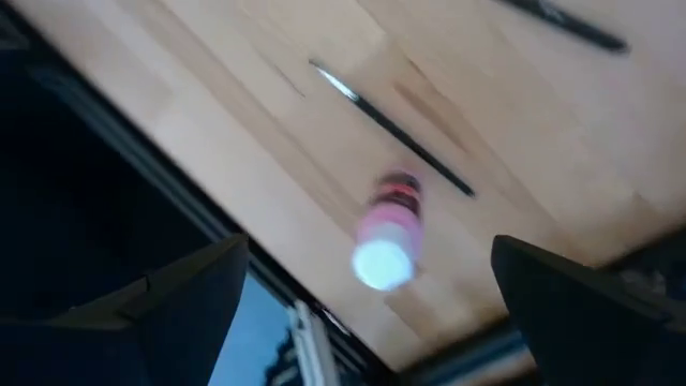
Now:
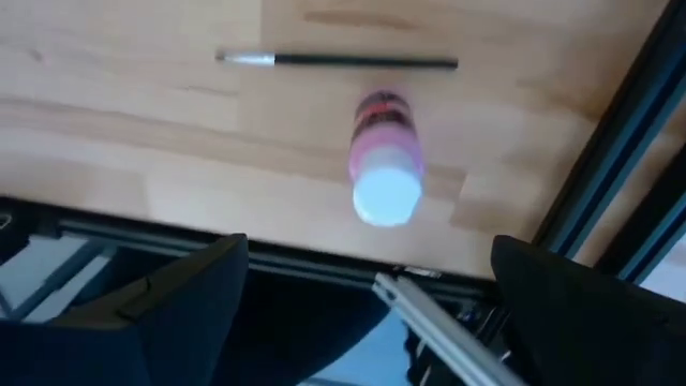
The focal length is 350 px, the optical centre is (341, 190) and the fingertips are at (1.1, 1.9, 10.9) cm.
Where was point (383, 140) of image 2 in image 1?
[402, 222]
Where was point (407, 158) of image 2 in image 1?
[410, 246]
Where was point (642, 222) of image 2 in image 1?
out of view
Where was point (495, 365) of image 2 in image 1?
out of view
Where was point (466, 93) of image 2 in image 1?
[467, 221]
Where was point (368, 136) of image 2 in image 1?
[392, 210]
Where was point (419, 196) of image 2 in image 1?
[404, 280]
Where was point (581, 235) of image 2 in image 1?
[470, 371]
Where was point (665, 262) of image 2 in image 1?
out of view
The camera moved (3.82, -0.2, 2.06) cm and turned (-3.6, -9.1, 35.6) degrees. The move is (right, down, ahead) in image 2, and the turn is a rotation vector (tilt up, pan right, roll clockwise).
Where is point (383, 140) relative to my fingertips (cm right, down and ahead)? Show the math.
In image 1: (402, 222)
Lens distortion: small
With the camera's turn undone = (402, 222) rotated by (3.6, 9.1, -35.6) degrees = (459, 142)
Parallax in x = 459 - 383 = 76 px
Pixels from centre = 459 - 341 = 118 px
Depth = (focal length * move right - pixels from centre * move ahead) / parallax = (350 * 3.82 - 118 * 2.06) / 76 = (1337 - 243.08) / 76 = 1093.92 / 76 = 14.4 cm
Right of the camera = (x - centre x) * depth / focal length = (383 - 341) * 14.4 / 350 = 1.7 cm
Down from the camera = (y - centre y) * depth / focal length = (140 - 190) * 14.4 / 350 = -2.1 cm
From the fingertips = (right, down, depth) - fingertips = (1.7, -2.1, 14.4) - (1.1, 1.9, 10.9) = (0.6, -4.0, 3.5) cm
Between the fingers? no
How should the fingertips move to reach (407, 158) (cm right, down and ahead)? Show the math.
In image 1: (410, 246)
Lens distortion: small
With the camera's turn undone = (410, 246) rotated by (3.6, 9.1, -35.6) degrees = (481, 157)
Parallax in x = 481 - 407 = 74 px
Pixels from centre = 481 - 341 = 140 px
Depth = (focal length * move right - pixels from centre * move ahead) / parallax = (350 * 3.82 - 140 * 2.06) / 74 = (1337 - 288.4) / 74 = 1048.6 / 74 = 14.2 cm
Right of the camera = (x - centre x) * depth / focal length = (407 - 341) * 14.2 / 350 = 2.7 cm
Down from the camera = (y - centre y) * depth / focal length = (158 - 190) * 14.2 / 350 = -1.3 cm
From the fingertips = (right, down, depth) - fingertips = (2.7, -1.3, 14.2) - (1.1, 1.9, 10.9) = (1.6, -3.2, 3.3) cm
Between the fingers? no
